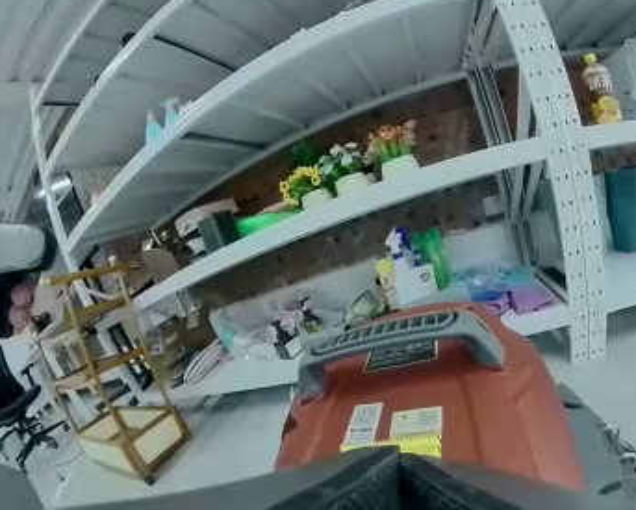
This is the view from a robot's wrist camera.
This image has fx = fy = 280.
Prompt: At what distance from the camera does the spot at [538, 82] appear? [cm]
Response: Roughly 45.4 cm.

Prompt: Is the camera more than 19 cm away from the yellow label seen at [412, 433]? (yes/no)
Response: No.

Prompt: Find a grey handle. Give the pixel, then the depth in cm.
Response: [405, 332], 15.6 cm

Prompt: Depth estimate for the spot at [353, 384], please. [cm]
Response: Roughly 19.2 cm.

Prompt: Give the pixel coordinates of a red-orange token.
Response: Not in the image.

